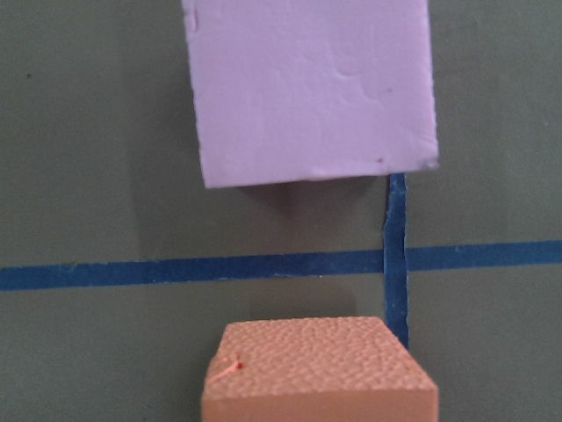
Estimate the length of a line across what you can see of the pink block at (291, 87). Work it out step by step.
Physical size ≈ 6.2 cm
Edges: (194, 94), (432, 77)
Apparent size = √((432 - 194)² + (94 - 77)²) = 239 px
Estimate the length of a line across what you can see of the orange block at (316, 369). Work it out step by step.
Physical size ≈ 5.9 cm
Edges: (207, 369), (422, 369)
Apparent size = 422 - 207 = 215 px
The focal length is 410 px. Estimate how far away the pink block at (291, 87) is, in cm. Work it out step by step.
Depth = focal length · physical size / apparent size = 410 · 6.2 / 239 = 10.6 cm
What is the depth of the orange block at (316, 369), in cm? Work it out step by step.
Depth = focal length · physical size / apparent size = 410 · 5.9 / 215 = 11.3 cm
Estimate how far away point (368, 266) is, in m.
0.170
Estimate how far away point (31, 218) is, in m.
0.167
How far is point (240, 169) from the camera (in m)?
0.108
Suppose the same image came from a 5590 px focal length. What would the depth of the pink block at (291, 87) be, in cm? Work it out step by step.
Depth = focal length · physical size / apparent size = 5590 · 6.2 / 239 = 145.0 cm
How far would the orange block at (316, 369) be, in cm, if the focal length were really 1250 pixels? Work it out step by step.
Depth = focal length · physical size / apparent size = 1250 · 5.9 / 215 = 34.3 cm
